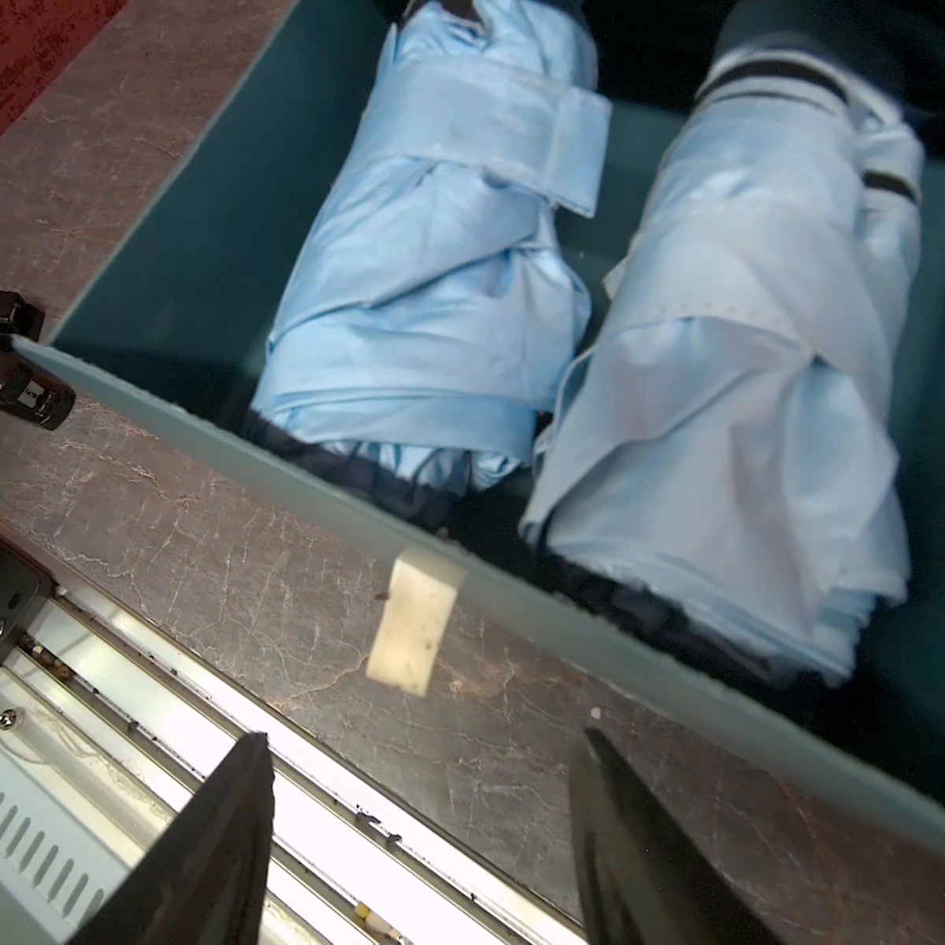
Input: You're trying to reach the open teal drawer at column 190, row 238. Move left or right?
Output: Left.
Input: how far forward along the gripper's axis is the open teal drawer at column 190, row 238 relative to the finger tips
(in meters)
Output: 0.085 meters from the fingertips.
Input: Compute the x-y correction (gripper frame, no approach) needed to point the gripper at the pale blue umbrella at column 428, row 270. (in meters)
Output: Move 0.002 meters right and 0.072 meters up.
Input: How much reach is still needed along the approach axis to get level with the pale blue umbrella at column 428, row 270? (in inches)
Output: The pale blue umbrella at column 428, row 270: 2.0 inches.
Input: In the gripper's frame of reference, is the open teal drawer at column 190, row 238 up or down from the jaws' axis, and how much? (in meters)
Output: The gripper should go 0.075 meters up.
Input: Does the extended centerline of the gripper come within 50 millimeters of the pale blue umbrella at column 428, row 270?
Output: no
